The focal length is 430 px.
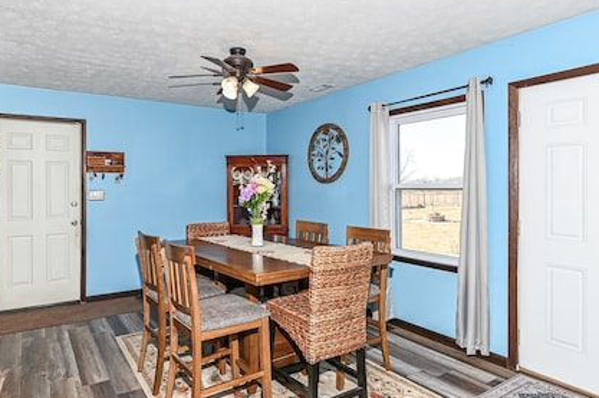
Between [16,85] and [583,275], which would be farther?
[16,85]

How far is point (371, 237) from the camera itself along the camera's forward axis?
11.0ft

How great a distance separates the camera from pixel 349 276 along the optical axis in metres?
2.39

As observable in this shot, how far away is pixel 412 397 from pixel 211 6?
2.74 metres

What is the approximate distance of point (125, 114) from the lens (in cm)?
509

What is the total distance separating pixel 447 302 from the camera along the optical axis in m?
3.66

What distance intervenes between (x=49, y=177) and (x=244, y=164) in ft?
7.44

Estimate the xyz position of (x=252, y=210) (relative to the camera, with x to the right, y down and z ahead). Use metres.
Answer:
(-0.38, 0.09, 3.38)

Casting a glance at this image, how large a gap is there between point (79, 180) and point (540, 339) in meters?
4.74

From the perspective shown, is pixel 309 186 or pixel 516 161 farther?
pixel 309 186

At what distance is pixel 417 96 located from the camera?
3918mm

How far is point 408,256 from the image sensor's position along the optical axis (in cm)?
408

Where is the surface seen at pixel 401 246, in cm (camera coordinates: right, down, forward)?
(101, 47, 425)

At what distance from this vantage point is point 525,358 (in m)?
3.11

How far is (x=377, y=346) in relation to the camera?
141 inches

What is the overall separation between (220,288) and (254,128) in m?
3.39

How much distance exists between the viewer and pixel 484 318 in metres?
3.26

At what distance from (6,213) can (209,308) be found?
326 centimetres

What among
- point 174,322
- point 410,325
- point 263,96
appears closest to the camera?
point 174,322

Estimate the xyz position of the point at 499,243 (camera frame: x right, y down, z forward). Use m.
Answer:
(1.51, 0.34, 3.27)

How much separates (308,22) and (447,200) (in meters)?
1.99

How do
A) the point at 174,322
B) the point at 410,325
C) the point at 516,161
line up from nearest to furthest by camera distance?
the point at 174,322 < the point at 516,161 < the point at 410,325

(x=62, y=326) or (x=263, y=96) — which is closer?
(x=62, y=326)
